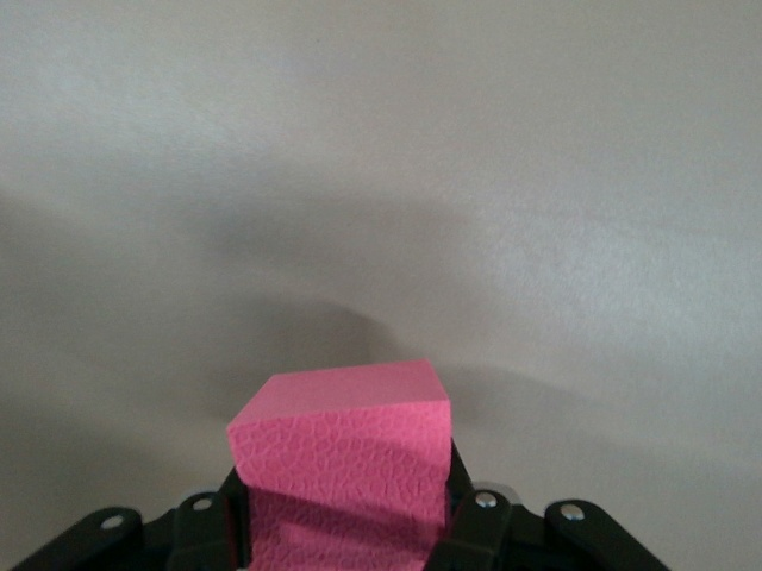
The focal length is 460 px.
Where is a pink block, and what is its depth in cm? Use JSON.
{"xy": [339, 449], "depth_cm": 12.0}
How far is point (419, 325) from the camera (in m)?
0.232
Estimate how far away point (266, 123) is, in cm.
23.3
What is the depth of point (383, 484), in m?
0.121
